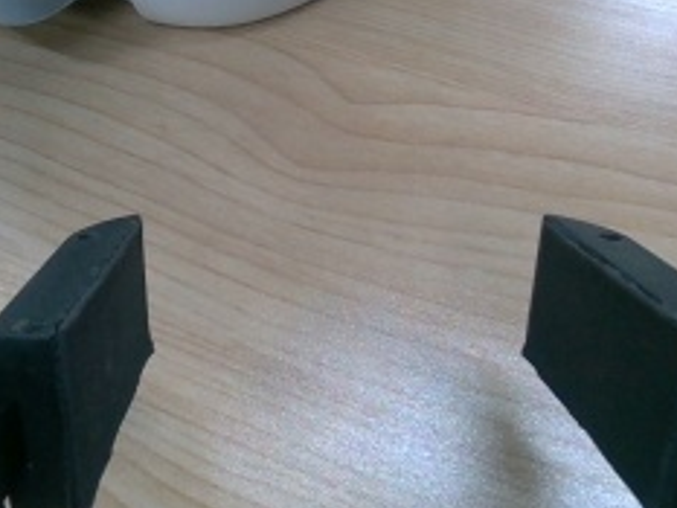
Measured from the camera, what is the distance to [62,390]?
64mm

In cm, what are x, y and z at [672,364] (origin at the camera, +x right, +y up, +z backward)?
(3.5, -1.2, -7.1)

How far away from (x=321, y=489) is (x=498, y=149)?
0.292 feet

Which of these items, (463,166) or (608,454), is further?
(463,166)

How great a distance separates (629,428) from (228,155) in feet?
0.36

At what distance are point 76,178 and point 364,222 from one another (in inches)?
2.88

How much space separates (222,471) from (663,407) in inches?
2.98

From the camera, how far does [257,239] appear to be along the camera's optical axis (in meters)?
0.14

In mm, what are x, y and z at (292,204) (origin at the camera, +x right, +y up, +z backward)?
(-11, 12, -148)

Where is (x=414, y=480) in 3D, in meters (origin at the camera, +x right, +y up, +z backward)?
(0.013, -0.040, -0.116)

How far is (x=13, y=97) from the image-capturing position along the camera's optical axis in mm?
169

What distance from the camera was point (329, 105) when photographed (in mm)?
164

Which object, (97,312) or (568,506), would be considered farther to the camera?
(568,506)

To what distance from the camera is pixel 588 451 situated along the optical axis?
119 millimetres

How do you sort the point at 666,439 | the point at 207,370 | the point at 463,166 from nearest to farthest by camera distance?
the point at 666,439 → the point at 207,370 → the point at 463,166

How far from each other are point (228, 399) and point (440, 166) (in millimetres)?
73

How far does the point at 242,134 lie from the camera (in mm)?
160

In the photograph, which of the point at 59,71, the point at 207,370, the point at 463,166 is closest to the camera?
the point at 207,370

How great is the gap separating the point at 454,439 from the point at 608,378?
0.144ft

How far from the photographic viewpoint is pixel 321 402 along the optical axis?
123mm

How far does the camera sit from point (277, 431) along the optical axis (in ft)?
0.40

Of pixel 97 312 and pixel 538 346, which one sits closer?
pixel 97 312

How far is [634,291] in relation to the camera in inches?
3.01
